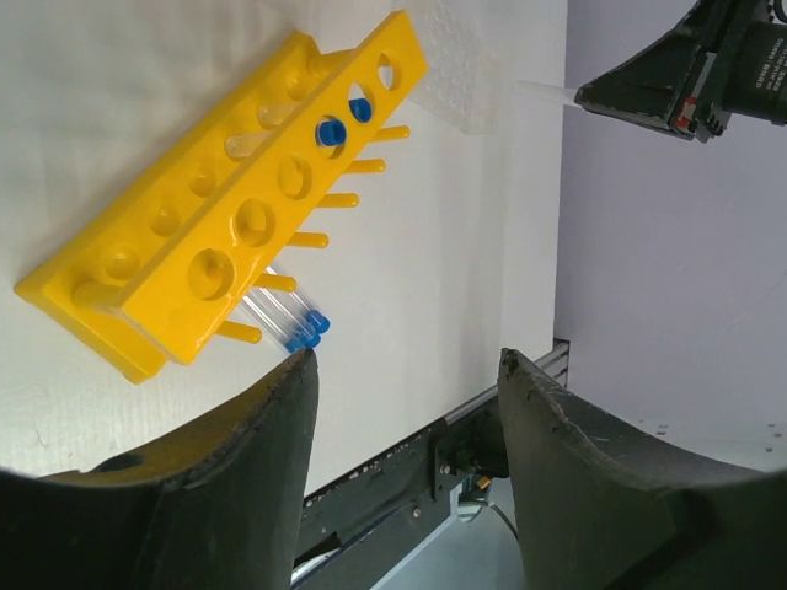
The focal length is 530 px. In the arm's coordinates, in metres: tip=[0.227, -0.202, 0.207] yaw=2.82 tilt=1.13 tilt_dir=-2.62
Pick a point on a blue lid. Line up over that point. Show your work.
Blue lid: pixel (332, 128)
Going straight down, the gripper lands at: (186, 320)
Error right in the image ≈ 0.085 m
Error up in the image ≈ 0.086 m
Image right, in the arm's axes = (cos(yaw), sin(yaw)) = (cos(2.82), sin(2.82)) = (-0.949, 0.316)
Image up, in the arm's axes = (-sin(yaw), cos(yaw)) = (-0.316, -0.949)
Move = error right × image right + error up × image up = 0.085 × (-0.949, 0.316) + 0.086 × (-0.316, -0.949) = (-0.108, -0.055) m
New position = tip + move = (0.227, -0.202) + (-0.108, -0.055) = (0.119, -0.257) m
Length of the move = √((-0.108)² + (-0.055)²) = 0.121 m
Lined up before the move (within 0.02 m)? 0.121 ≥ 0.02, so no
